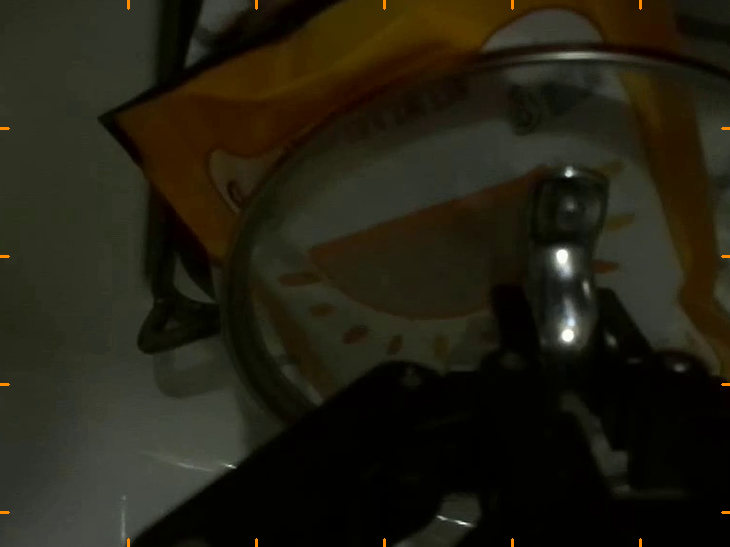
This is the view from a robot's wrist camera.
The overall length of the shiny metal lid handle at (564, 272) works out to 0.047 m.
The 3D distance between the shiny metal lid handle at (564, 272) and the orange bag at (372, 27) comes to 0.069 m.
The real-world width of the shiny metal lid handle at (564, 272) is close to 0.015 m.
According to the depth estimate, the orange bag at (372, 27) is 0.151 m from the camera.
